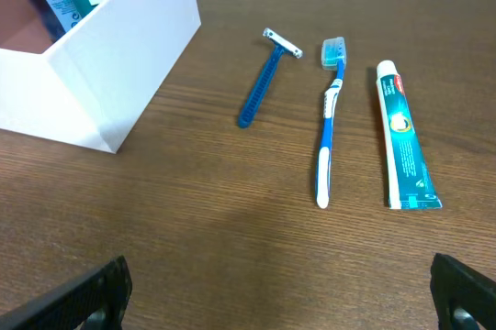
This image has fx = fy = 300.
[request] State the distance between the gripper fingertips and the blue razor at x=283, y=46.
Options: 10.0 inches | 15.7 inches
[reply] 10.0 inches
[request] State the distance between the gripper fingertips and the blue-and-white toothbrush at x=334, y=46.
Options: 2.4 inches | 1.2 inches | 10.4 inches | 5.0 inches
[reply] 10.4 inches
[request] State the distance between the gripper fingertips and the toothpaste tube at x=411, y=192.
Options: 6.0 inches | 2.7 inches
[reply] 6.0 inches
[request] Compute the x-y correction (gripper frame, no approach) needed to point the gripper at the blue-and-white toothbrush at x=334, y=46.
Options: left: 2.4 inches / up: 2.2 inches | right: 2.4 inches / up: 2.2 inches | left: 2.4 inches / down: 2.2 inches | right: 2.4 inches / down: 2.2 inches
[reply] right: 2.4 inches / up: 2.2 inches
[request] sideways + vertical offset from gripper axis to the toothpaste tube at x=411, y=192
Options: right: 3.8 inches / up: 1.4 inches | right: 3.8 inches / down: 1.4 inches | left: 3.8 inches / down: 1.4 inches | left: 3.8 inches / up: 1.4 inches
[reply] right: 3.8 inches / down: 1.4 inches
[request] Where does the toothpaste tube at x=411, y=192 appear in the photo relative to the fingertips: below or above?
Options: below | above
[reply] above
